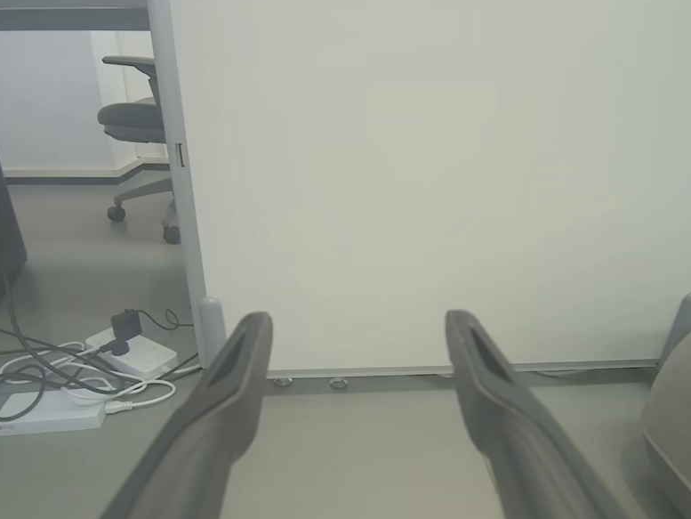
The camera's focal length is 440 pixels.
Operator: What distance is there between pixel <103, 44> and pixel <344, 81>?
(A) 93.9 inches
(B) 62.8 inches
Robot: A
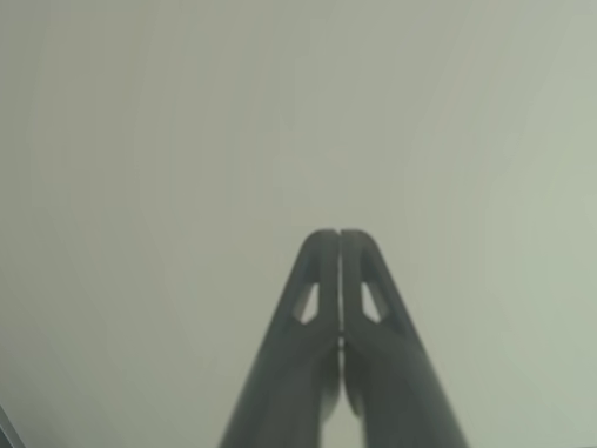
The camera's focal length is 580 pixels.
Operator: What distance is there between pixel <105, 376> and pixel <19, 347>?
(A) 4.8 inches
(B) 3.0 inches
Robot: A
